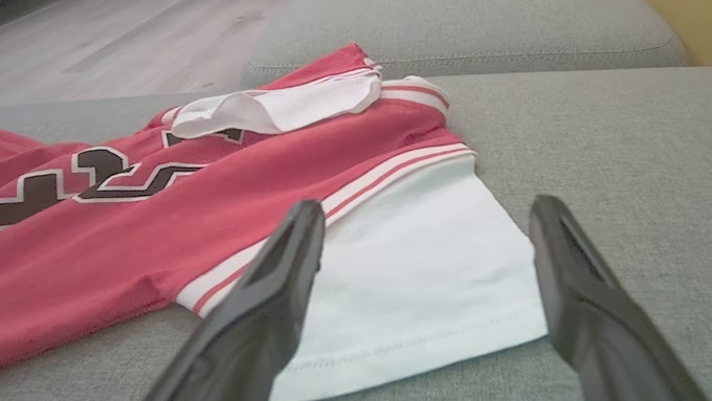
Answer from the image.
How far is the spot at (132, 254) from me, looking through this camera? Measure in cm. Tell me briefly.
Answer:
From the lens, the spot at (132, 254) is about 25 cm away.
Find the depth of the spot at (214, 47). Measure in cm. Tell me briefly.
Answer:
The spot at (214, 47) sits 182 cm from the camera.
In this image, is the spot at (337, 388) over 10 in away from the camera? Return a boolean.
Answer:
False
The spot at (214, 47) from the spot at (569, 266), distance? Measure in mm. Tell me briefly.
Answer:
distance from the spot at (214, 47) to the spot at (569, 266) is roughly 1894 mm
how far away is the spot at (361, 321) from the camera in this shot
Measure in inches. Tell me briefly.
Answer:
The spot at (361, 321) sits 8 in from the camera.
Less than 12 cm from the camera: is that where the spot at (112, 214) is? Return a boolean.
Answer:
False
